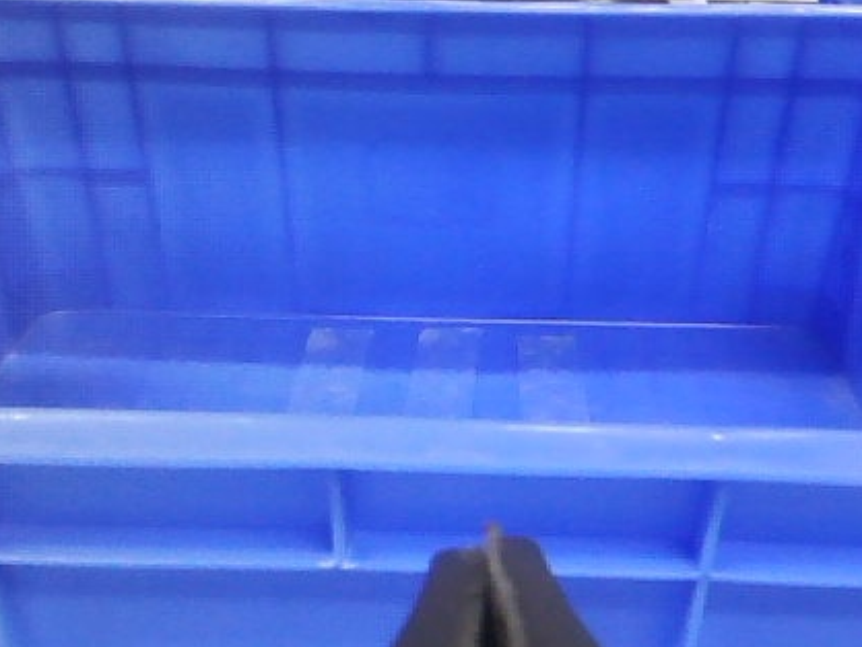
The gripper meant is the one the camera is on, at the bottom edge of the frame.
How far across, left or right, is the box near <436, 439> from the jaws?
I need to move sideways to line up with the box near <436, 439>, and the move is 0.009 m to the left.
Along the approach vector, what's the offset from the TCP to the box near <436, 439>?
For the fingertips to be even with the box near <436, 439>, the arm must advance 0.062 m.
